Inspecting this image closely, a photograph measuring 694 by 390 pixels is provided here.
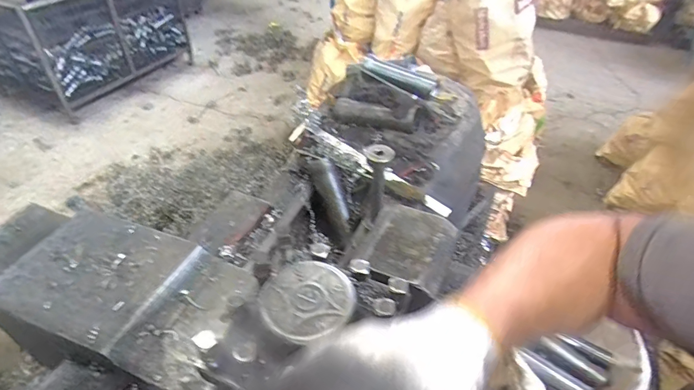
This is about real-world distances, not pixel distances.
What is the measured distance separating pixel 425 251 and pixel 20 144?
248.8 cm

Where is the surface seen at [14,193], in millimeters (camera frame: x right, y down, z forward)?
(-1590, -9, 1937)

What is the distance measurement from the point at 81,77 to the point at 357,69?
2099 mm

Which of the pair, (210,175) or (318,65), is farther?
(318,65)

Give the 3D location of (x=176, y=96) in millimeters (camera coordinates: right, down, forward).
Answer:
(-1079, -623, 2562)

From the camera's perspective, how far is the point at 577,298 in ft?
0.966

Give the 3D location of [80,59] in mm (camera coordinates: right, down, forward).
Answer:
(-1531, -781, 2330)

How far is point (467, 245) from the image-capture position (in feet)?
3.649

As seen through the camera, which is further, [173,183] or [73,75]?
[73,75]

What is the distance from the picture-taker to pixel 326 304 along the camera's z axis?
34.8 centimetres

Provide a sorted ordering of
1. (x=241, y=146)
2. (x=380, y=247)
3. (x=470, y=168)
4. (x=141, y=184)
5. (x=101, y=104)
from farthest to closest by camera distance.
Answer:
(x=101, y=104), (x=241, y=146), (x=141, y=184), (x=470, y=168), (x=380, y=247)

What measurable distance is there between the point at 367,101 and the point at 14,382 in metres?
1.473

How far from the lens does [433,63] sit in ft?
6.726

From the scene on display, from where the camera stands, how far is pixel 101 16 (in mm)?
2354

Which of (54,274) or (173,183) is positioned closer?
(54,274)

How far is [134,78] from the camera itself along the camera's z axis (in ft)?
8.416

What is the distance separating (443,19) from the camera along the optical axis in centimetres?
194.1

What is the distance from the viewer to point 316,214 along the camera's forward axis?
0.808 metres

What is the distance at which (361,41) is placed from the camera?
221.0 centimetres

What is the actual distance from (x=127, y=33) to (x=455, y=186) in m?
2.421

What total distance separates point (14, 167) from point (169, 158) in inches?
29.66

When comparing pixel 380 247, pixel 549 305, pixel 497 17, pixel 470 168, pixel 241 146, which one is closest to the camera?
pixel 549 305

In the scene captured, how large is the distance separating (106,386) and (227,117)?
2.054m
